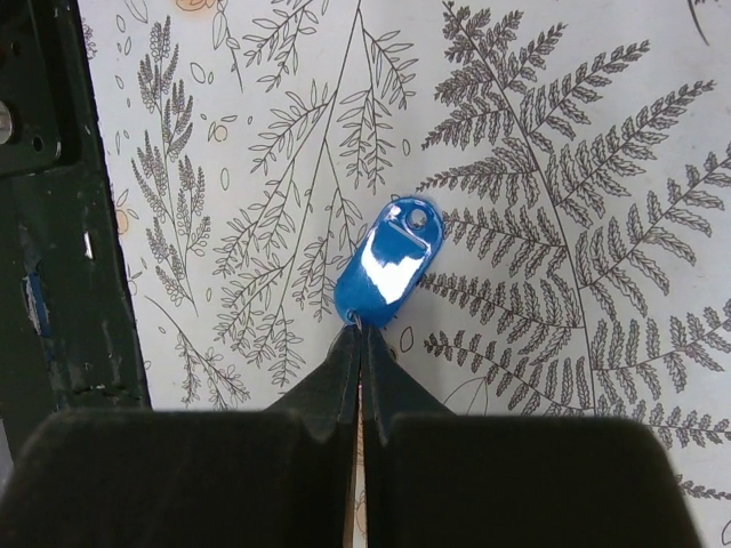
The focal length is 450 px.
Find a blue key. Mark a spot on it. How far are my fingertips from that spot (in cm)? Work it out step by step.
Where the fingertips would meet: at (361, 336), depth ≈ 14.9 cm
Blue key: at (391, 263), depth ≈ 14.4 cm
Forward = object depth − fingertip depth = 14.4 − 14.9 = -0.5 cm
Right of the fingertips ≈ 0.9 cm
Down from the fingertips ≈ -2.4 cm
Straight-line distance = √(forward² + right² + down²) = √((-0.5)² + 0.9² + (-2.4)²) = 2.6 cm
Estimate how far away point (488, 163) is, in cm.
13.1
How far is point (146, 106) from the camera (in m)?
0.18
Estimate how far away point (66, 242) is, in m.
0.21
